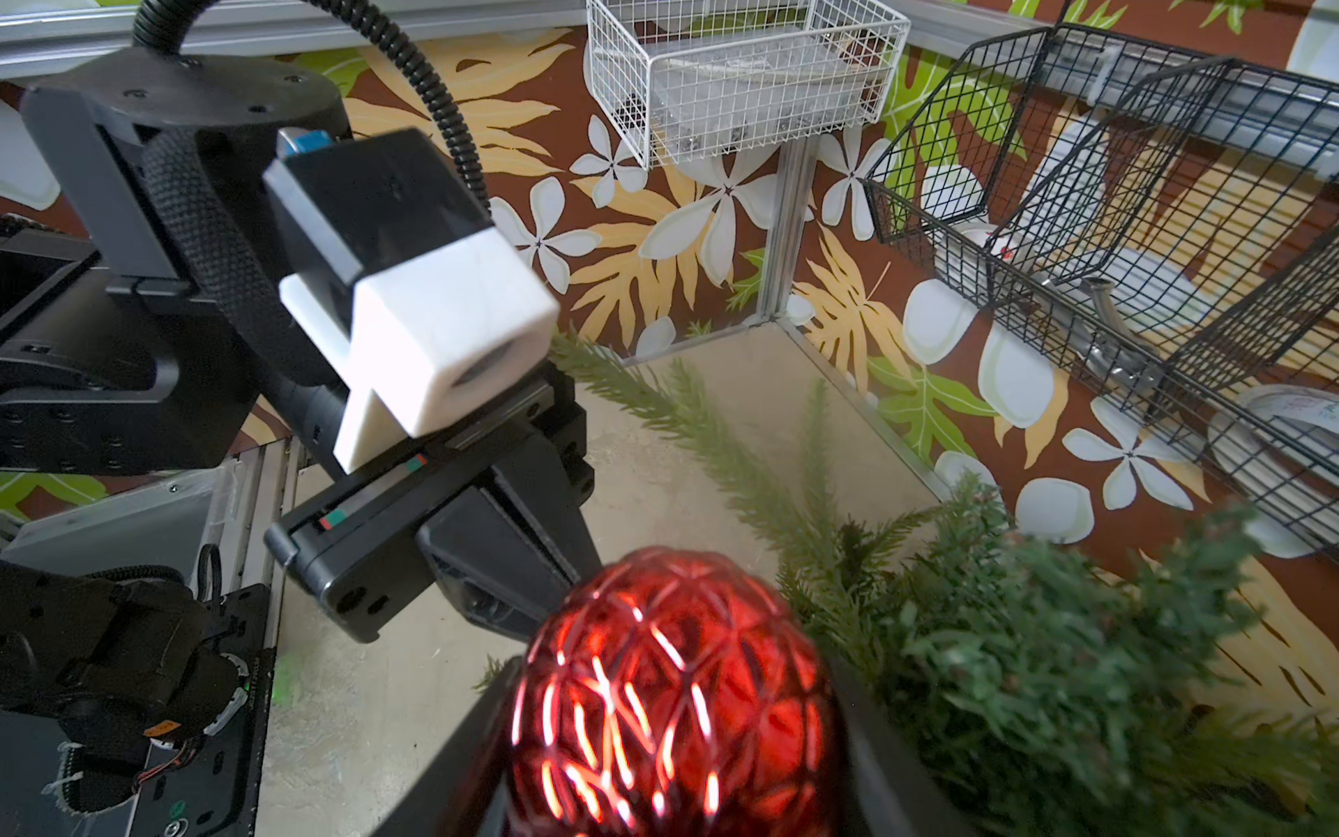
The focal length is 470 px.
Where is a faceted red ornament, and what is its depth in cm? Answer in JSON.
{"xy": [676, 716], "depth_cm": 6.1}
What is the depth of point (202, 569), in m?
0.48
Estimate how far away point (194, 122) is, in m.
0.12
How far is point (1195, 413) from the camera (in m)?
0.23
